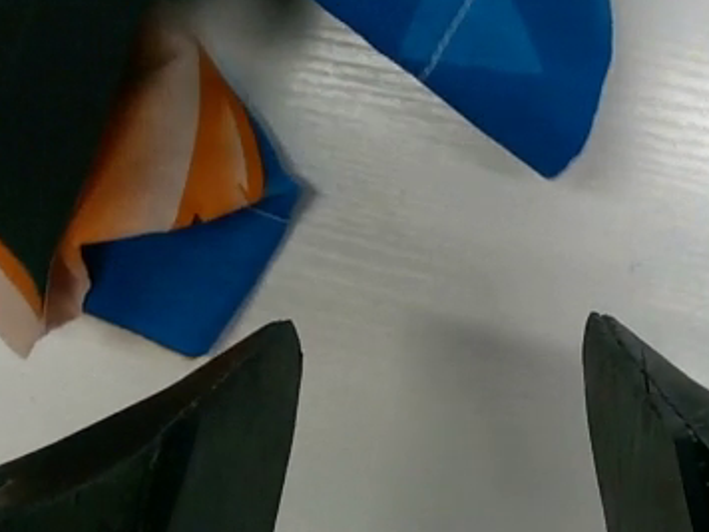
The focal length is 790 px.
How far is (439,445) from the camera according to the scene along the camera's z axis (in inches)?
8.45

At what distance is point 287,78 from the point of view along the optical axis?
212 mm

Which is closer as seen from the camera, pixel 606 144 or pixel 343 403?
pixel 606 144

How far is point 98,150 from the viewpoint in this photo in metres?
0.193

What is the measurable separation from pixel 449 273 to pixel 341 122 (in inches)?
1.93

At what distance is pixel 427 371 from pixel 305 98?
80mm

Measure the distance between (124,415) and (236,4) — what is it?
0.140 metres

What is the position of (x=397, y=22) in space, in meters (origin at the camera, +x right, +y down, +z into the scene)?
(0.008, -0.045, 0.144)

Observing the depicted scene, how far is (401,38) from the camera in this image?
14.6 cm

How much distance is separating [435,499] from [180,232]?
10.0 cm

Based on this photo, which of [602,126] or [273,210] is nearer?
[602,126]

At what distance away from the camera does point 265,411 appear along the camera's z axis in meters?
0.127

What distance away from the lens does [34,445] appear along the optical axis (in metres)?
0.247

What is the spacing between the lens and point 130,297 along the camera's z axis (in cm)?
22.5

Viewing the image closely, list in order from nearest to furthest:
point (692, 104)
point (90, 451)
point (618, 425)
1. point (90, 451)
2. point (618, 425)
3. point (692, 104)

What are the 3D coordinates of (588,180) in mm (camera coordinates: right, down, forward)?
(60, -22, 195)

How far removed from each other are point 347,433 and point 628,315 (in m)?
0.083

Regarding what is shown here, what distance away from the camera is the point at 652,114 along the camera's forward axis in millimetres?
189

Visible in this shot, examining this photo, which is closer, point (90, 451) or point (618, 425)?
point (90, 451)

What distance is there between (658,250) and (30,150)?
0.148 m

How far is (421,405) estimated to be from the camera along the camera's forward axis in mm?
214

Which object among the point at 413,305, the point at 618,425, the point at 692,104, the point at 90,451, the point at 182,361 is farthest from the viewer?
the point at 182,361

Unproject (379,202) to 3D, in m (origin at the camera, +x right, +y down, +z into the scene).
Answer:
(0.007, -0.017, 0.210)
